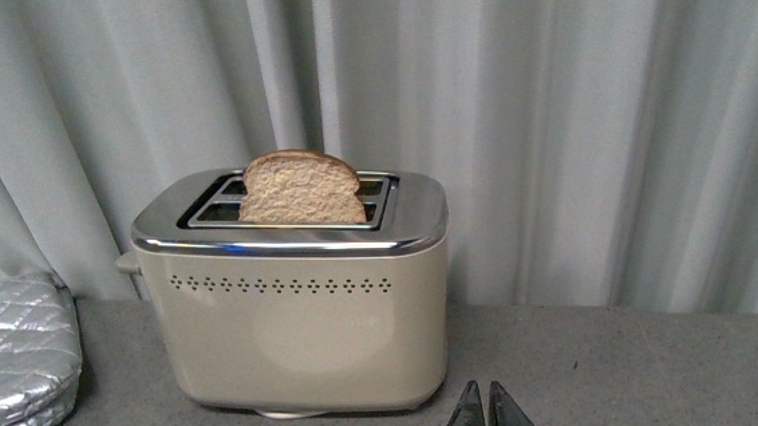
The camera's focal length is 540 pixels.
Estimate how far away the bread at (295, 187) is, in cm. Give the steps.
Real span ≈ 9.2 cm
Endpoints: (245, 187), (359, 187)
Span in the image = 359 - 245 = 114 px
Distance = focal length * real span / span in the image = 540 * 9.2 / 114 = 43.6 cm
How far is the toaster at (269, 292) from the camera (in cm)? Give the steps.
Real span ≈ 23.7 cm
Endpoints: (149, 291), (444, 294)
Span in the image = sqrt((444 - 149)^2 + (294 - 291)^2) = 295 px
Distance = focal length * real span / span in the image = 540 * 23.7 / 295 = 43.4 cm
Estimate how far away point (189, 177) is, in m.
0.49
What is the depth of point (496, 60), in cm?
51.7
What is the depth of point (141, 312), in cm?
63.6
